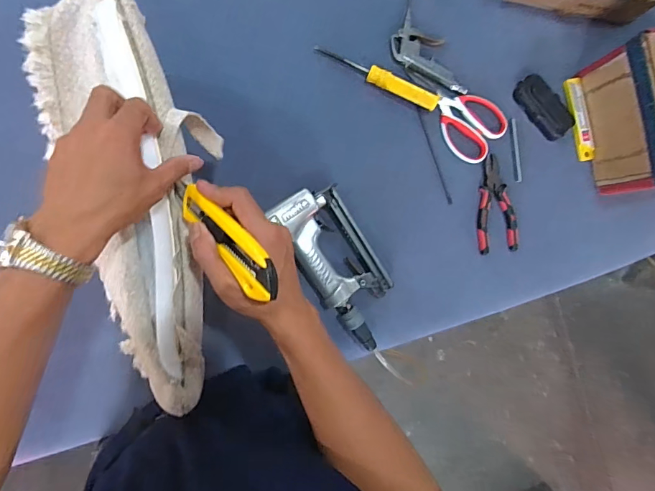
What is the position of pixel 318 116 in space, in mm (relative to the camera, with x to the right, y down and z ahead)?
(-14, -196, 620)

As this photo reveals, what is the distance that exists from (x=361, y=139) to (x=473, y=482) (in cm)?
125.1

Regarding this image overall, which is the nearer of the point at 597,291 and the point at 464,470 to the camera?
the point at 464,470

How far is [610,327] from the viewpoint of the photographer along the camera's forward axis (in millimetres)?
1472

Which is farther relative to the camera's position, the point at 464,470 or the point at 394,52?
the point at 464,470

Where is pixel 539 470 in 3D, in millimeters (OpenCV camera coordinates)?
(728, 775, 1403)

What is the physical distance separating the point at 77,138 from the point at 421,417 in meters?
1.331

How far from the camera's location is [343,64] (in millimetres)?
616

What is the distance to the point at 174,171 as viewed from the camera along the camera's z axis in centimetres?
36.8

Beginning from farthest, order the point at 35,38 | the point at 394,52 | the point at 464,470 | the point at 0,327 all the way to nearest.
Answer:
the point at 464,470, the point at 394,52, the point at 35,38, the point at 0,327

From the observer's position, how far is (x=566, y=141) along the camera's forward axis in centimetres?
66.1

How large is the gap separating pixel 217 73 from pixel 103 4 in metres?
0.227

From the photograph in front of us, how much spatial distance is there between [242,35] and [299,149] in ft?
0.603

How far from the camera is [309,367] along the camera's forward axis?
0.363 metres

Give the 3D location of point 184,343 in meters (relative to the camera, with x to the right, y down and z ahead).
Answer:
(-0.135, 0.093, 0.385)

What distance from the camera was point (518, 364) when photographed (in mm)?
1437

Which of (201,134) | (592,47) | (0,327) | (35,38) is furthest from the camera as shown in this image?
(592,47)

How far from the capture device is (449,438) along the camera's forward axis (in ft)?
4.478

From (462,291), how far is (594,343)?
1240 millimetres

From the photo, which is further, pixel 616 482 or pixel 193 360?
pixel 616 482

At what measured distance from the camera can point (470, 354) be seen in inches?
55.55

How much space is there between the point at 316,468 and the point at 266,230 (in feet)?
0.659

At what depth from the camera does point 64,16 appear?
1.254 feet
